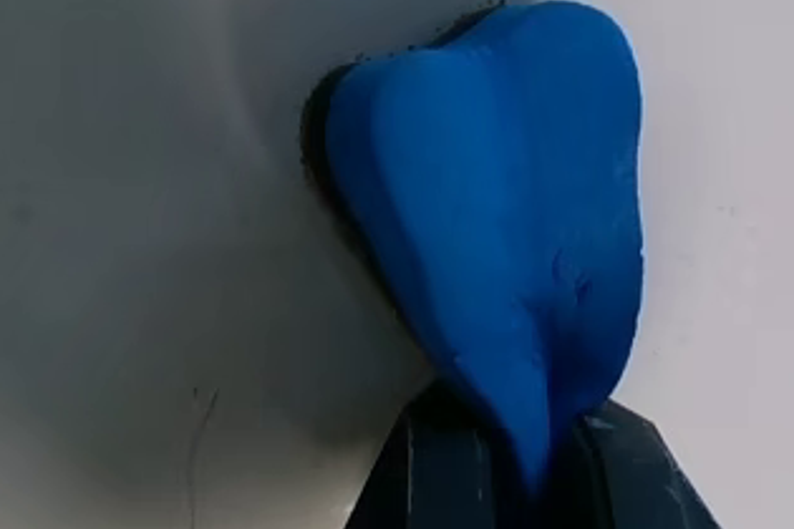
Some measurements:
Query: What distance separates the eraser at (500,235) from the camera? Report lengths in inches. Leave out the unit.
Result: 4.1
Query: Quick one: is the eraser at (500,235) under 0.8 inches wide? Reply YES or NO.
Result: NO
